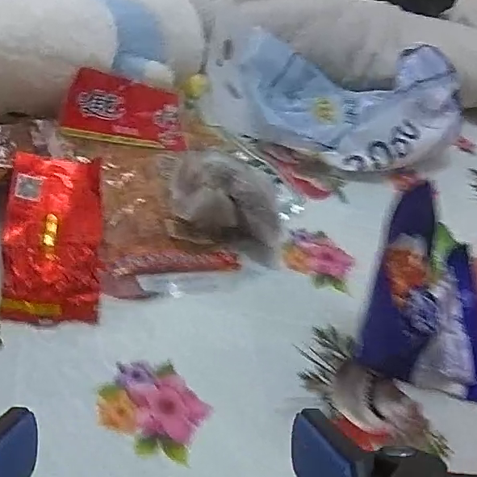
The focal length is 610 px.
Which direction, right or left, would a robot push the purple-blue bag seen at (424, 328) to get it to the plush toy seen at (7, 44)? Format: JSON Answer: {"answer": "left"}
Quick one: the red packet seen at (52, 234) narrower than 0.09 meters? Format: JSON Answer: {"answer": true}
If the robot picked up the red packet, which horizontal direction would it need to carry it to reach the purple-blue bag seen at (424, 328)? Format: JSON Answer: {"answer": "right"}
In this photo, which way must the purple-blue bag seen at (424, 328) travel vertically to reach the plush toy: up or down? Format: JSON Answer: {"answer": "up"}
